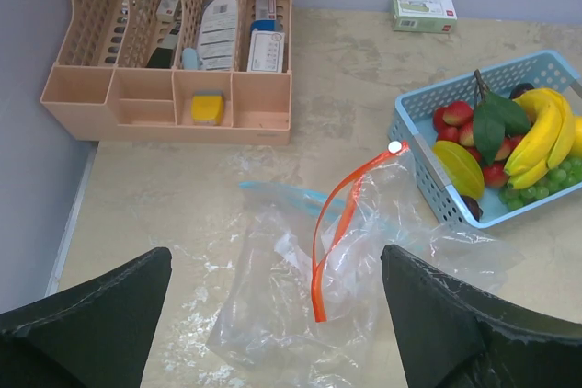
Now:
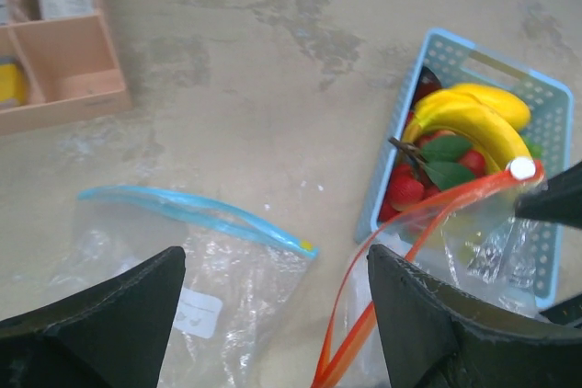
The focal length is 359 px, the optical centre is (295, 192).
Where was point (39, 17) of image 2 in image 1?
[246, 68]
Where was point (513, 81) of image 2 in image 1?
out of view
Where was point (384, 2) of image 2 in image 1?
hidden
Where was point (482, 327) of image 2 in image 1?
on the gripper
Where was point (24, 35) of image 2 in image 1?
[236, 79]
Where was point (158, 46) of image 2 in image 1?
[318, 102]
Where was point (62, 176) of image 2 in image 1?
[225, 181]
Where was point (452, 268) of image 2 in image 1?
hidden
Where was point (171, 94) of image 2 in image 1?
[319, 140]
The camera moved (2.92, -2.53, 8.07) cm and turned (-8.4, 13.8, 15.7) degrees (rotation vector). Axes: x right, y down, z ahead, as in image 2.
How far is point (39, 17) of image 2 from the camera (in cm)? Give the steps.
Match in image 1: (246, 68)
Lens distortion: small
Without the rotation = (246, 68) rotated by (8.4, -13.8, -15.7) degrees = (102, 27)
Parallax in x = 102 − 39 = 63 px
Pixels from centre = 102 − 295 = -193 px
Depth = (focal length × move right − pixels from centre × move ahead) ÷ parallax = (359 × 2.92 − (-193) × 8.07) ÷ 63 = (1048.28 − (-1557.51)) ÷ 63 = 2605.79 ÷ 63 = 41.4 cm
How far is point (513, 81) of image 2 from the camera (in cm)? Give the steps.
Match in image 1: out of view, so can't triangulate
Estimated depth ≈ 48.1 cm
